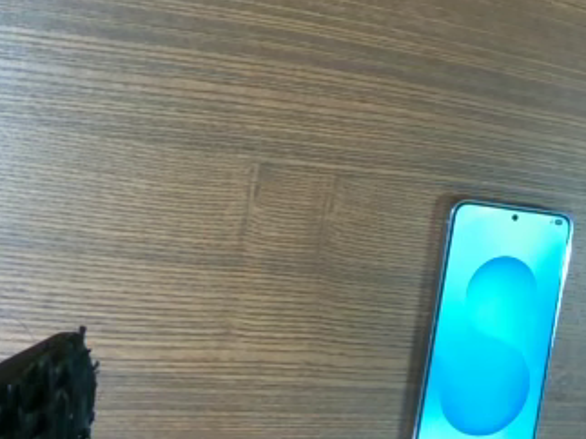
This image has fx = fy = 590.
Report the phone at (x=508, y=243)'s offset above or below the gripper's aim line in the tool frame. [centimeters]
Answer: Move 10.0 cm down.
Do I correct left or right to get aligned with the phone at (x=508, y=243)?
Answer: It's right for the phone.
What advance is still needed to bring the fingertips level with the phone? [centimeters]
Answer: 18.3 cm in the pointing direction.
